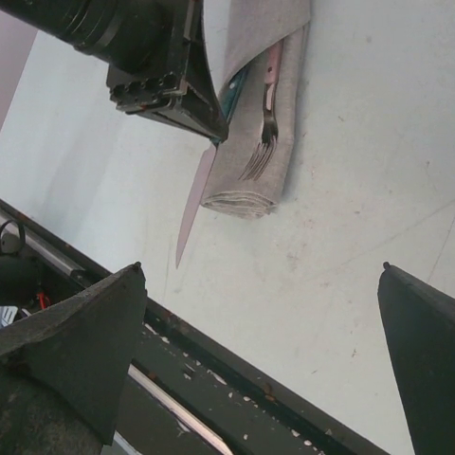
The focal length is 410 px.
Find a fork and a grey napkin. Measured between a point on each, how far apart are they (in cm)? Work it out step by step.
Fork: pixel (268, 139), depth ≈ 38.9 cm
Grey napkin: pixel (268, 21), depth ≈ 41.0 cm
Difference across the image ≈ 12.5 cm
Depth difference = 41.0 - 38.9 = 2.1 cm
Distance = √(difference across the image² + depth difference²) = √(12.5² + 2.1²) = 12.7 cm
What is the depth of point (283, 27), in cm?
39.8
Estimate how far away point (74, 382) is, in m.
0.093
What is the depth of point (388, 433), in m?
0.319
